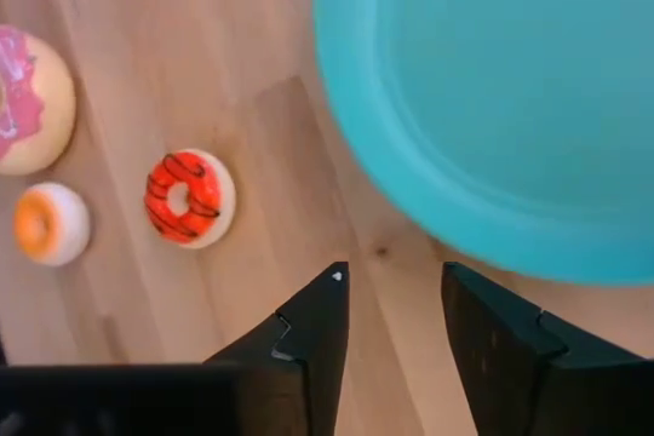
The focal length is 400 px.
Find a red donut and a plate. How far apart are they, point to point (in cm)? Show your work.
Red donut: pixel (189, 198), depth ≈ 19.3 cm
Plate: pixel (550, 121), depth ≈ 15.0 cm
Offset in the image plane ≈ 15.9 cm
Depth offset = 19.3 - 15.0 = 4.3 cm
Distance = √(offset in the image plane² + depth offset²) = √(15.9² + 4.3²) = 16.5 cm
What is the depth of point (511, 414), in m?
0.072
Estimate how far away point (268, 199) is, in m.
0.198
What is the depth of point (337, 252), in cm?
18.8
